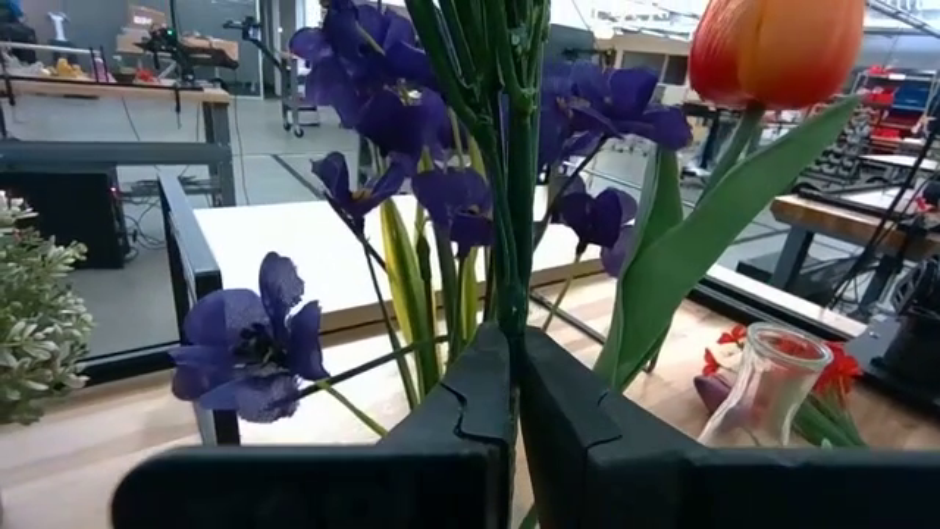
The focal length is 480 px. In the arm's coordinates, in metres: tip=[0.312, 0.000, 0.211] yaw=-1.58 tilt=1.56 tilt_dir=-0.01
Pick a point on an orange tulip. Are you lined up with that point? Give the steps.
Orange tulip: at (774, 46)
Where the gripper would land if lowered straight down: (517, 351)
Error right in the image: about 0.045 m
Error up in the image: about 0.019 m
Image right, in the arm's axes = (cos(yaw), sin(yaw)) = (cos(-1.58), sin(-1.58)) = (-0.009, -1.000)
Image up, in the arm's axes = (-sin(yaw), cos(yaw)) = (1.000, -0.009)
Move = error right * image right + error up * image up = 0.045 * (-0.009, -1.000) + 0.019 * (1.000, -0.009) = (0.019, -0.045) m
New position = tip + move = (0.312, 0.000) + (0.019, -0.045) = (0.331, -0.045) m
Distance to move = sqrt(0.019^2 + (-0.045)^2) = 0.049 m
Lined up (within 0.02 m)? 0.049 >= 0.02, so no
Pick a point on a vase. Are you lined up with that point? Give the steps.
Vase: at (785, 359)
Where the gripper would land if lowered straight down: (517, 351)
Error right in the image: about 0.185 m
Error up in the image: about 0.145 m
Image right, in the arm's axes = (cos(yaw), sin(yaw)) = (cos(-1.58), sin(-1.58)) = (-0.009, -1.000)
Image up, in the arm's axes = (-sin(yaw), cos(yaw)) = (1.000, -0.009)
Move = error right * image right + error up * image up = 0.185 * (-0.009, -1.000) + 0.145 * (1.000, -0.009) = (0.143, -0.186) m
New position = tip + move = (0.312, 0.000) + (0.143, -0.186) = (0.455, -0.186) m
Distance to move = sqrt(0.143^2 + (-0.186)^2) = 0.235 m
Lined up (within 0.02 m)? 0.235 >= 0.02, so no
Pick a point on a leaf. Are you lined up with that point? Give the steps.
Leaf: at (670, 265)
Where the gripper would land if lowered straight down: (517, 351)
Error right in the image: about 0.038 m
Error up in the image: about 0.018 m
Image right, in the arm's axes = (cos(yaw), sin(yaw)) = (cos(-1.58), sin(-1.58)) = (-0.009, -1.000)
Image up, in the arm's axes = (-sin(yaw), cos(yaw)) = (1.000, -0.009)
Move = error right * image right + error up * image up = 0.038 * (-0.009, -1.000) + 0.018 * (1.000, -0.009) = (0.018, -0.038) m
New position = tip + move = (0.312, 0.000) + (0.018, -0.038) = (0.330, -0.038) m
Distance to move = sqrt(0.018^2 + (-0.038)^2) = 0.042 m
Lined up (within 0.02 m)? 0.042 >= 0.02, so no
